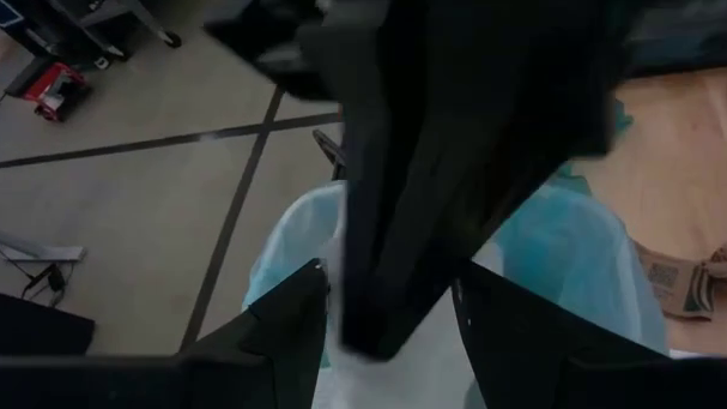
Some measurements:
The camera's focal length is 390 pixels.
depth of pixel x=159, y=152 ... 2420 mm
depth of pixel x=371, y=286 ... 84 mm
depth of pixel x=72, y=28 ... 3214 mm
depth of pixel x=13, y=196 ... 2836 mm
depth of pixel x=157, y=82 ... 2921 mm
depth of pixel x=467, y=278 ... 95 mm
